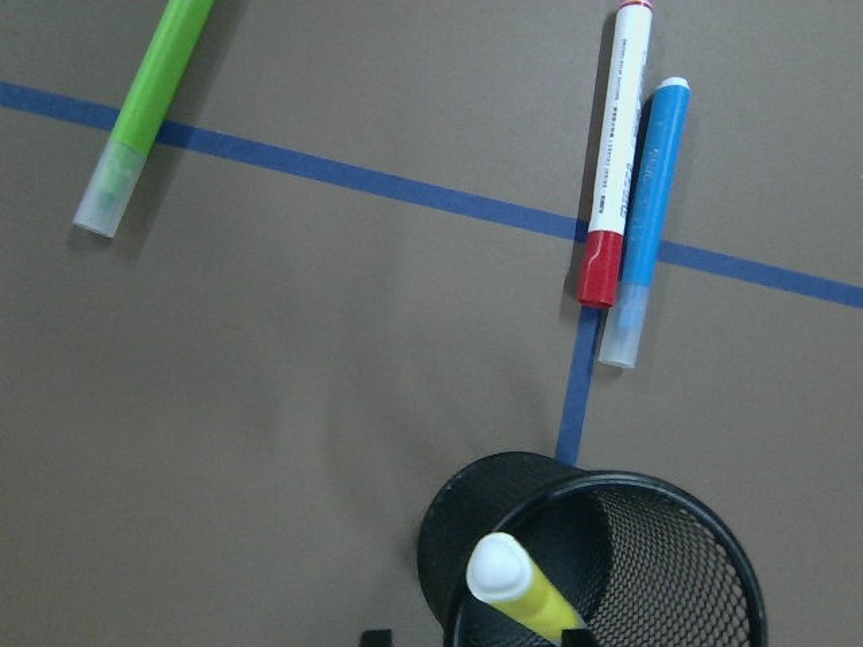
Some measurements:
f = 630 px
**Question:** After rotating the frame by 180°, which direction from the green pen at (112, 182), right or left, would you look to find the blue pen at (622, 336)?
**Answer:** left

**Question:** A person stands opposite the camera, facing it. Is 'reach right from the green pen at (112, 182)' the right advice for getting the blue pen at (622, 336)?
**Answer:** no

